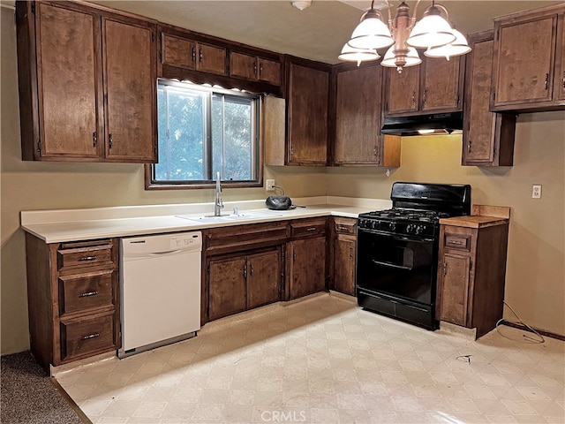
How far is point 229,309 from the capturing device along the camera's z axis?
11.5 feet

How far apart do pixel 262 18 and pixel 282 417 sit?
2685 mm

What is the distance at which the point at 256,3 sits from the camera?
2.83 m

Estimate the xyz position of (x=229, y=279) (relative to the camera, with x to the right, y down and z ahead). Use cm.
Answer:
(-45, 56, 349)

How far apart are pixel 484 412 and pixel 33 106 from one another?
10.7ft

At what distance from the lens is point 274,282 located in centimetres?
386

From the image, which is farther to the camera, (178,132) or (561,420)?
(178,132)

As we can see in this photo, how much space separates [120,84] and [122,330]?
5.72ft

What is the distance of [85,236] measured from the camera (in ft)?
8.64

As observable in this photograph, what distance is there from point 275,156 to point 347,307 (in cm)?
167

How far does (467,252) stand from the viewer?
326 cm

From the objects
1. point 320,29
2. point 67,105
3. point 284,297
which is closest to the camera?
point 67,105

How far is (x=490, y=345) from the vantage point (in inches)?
126

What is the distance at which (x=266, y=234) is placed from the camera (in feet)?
12.2

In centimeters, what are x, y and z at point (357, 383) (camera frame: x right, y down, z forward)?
(46, 107, 260)

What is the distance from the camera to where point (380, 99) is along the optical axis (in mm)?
4160

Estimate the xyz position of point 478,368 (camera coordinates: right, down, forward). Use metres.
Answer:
(1.32, 1.06, 2.81)

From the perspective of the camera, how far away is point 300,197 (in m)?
4.81

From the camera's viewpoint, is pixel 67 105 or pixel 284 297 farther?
pixel 284 297

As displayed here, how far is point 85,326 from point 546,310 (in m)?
3.52

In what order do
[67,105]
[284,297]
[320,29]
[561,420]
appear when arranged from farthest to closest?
[284,297], [320,29], [67,105], [561,420]

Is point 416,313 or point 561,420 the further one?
point 416,313

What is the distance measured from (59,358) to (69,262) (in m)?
0.61
